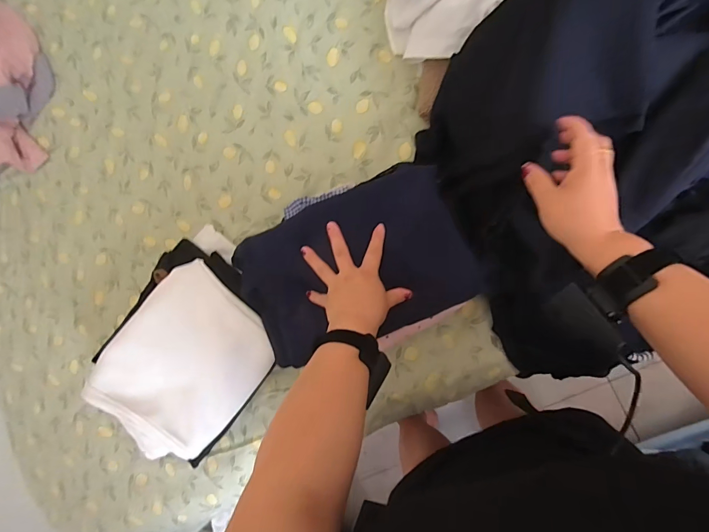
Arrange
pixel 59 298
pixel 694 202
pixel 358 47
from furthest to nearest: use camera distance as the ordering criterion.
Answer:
1. pixel 59 298
2. pixel 358 47
3. pixel 694 202

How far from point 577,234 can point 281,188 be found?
1.495 feet

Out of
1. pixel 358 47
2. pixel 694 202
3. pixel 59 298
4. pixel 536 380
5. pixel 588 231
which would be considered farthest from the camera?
pixel 536 380

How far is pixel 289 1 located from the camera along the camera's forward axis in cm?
64.3

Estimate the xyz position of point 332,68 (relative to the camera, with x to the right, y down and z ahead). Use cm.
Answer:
(-3.7, -32.5, 63.5)

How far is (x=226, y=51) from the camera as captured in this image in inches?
26.22

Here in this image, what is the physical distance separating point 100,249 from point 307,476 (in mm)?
640

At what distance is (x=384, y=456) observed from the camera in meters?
1.218

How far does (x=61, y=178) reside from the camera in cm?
72.0

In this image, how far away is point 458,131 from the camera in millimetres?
492

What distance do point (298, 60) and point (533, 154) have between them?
0.410 metres

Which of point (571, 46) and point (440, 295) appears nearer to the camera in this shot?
point (571, 46)

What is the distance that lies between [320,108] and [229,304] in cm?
35.1

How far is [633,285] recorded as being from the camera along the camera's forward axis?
0.330m

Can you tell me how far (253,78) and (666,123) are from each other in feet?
1.940

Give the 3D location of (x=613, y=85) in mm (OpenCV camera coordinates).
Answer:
(281, -196, 418)

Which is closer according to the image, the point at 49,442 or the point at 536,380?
the point at 49,442

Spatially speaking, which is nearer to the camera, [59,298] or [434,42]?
[434,42]

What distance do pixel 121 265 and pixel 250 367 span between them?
0.320m

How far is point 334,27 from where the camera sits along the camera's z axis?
2.070 ft

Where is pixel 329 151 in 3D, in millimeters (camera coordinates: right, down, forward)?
(-41, -190, 640)

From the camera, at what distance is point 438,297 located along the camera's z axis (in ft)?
1.793

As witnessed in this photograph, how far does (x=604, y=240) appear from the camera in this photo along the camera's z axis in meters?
0.351
